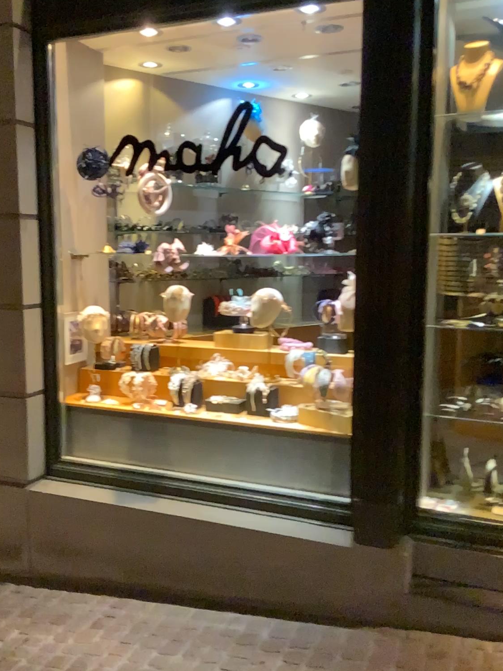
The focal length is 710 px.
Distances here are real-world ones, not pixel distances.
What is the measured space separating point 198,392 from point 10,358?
40.7 inches

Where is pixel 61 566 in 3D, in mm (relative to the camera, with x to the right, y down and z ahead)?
(-1024, 1245, 3797)

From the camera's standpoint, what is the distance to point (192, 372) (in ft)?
13.5

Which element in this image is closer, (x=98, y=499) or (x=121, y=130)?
(x=98, y=499)

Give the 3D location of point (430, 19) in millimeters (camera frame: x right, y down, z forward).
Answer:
(757, -1336, 3026)

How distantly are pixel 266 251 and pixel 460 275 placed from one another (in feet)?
3.35

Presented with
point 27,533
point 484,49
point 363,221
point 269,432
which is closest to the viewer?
point 363,221

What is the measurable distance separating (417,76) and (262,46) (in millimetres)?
1411

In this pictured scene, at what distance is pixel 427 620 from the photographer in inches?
120

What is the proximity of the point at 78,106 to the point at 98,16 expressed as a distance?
735 mm

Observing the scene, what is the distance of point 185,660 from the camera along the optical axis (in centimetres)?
289

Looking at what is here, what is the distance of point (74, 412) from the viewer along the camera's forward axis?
405cm

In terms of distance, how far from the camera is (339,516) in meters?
3.37

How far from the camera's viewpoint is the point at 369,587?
3145 millimetres

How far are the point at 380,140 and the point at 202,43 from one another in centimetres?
158

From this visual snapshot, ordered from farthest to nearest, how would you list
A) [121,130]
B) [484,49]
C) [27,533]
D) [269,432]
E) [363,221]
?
1. [121,130]
2. [27,533]
3. [269,432]
4. [484,49]
5. [363,221]

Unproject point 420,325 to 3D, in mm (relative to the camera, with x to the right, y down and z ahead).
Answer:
(753, -46, 3201)

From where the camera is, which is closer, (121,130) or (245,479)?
(245,479)

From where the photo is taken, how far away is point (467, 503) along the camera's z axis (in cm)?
338

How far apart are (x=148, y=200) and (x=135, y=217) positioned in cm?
35

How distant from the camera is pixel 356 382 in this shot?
3.11 m

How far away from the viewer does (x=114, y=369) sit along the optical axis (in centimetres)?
430
